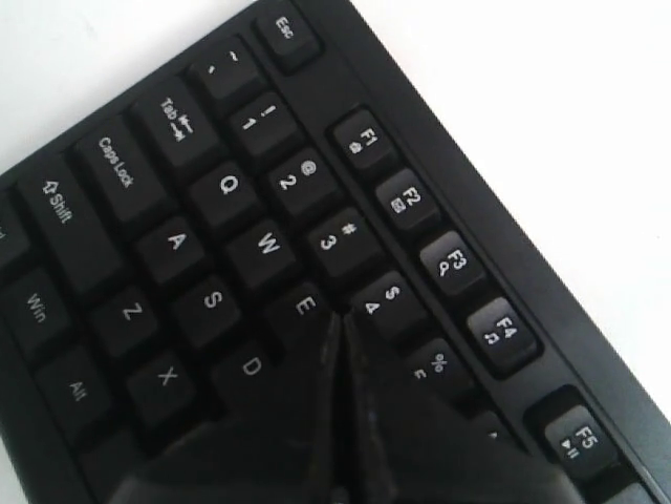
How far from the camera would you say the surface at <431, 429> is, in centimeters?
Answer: 6.8 centimeters
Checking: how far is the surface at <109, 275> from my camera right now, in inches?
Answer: 5.3 inches
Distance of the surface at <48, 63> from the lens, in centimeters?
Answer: 16.2 centimeters
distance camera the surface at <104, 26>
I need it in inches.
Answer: 6.4 inches
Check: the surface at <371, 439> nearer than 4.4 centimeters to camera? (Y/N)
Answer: N
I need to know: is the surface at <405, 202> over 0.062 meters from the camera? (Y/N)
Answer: Y
